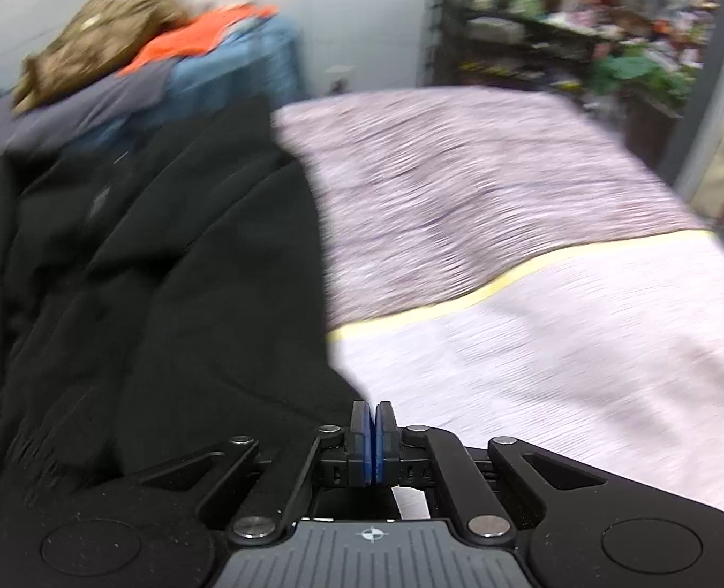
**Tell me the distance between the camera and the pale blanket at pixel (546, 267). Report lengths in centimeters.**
28.3 centimeters

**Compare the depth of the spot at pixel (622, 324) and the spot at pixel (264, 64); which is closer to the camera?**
The spot at pixel (622, 324)

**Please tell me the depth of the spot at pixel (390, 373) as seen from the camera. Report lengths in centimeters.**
27.0 centimeters

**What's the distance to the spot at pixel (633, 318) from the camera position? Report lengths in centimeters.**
24.6 centimeters

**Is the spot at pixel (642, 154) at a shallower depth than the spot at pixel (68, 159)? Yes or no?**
No

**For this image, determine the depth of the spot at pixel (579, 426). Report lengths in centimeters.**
22.1 centimeters

